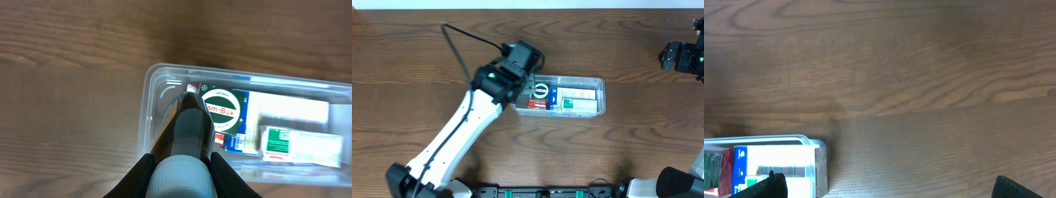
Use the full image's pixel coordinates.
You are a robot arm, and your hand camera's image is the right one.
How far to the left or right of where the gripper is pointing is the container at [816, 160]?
127 mm left
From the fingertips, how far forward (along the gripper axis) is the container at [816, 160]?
223 mm
